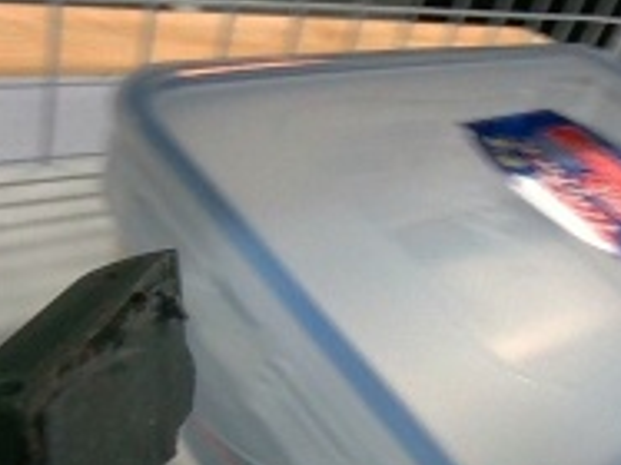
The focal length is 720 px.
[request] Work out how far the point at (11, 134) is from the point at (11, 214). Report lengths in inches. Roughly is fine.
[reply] Roughly 2 inches.
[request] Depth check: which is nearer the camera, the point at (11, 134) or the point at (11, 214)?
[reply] Closer: the point at (11, 214)
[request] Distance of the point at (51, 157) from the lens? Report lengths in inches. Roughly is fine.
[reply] About 10 inches.
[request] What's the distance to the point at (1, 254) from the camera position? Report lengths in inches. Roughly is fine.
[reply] Roughly 8 inches.
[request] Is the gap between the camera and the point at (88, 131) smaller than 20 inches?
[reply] Yes
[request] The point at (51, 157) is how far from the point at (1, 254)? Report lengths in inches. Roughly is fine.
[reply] Close to 2 inches.
